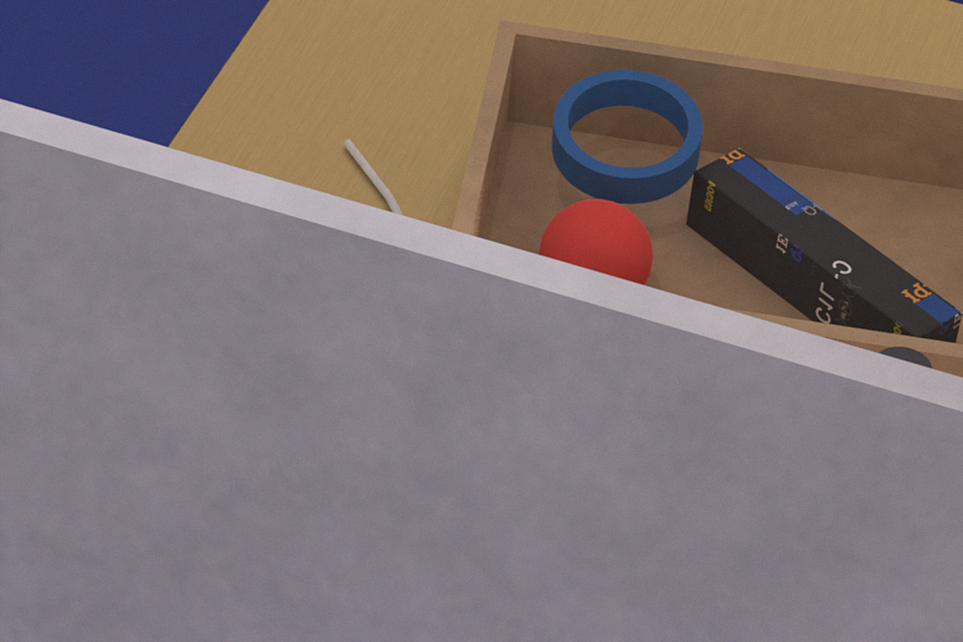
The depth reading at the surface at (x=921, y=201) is 7.6 ft.
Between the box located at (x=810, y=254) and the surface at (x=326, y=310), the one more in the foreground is the surface at (x=326, y=310).
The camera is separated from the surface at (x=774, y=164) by 7.6 ft.
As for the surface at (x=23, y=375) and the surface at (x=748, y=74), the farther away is the surface at (x=748, y=74).
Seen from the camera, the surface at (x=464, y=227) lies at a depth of 7.0 ft.
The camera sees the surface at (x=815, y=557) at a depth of 5.0 ft.
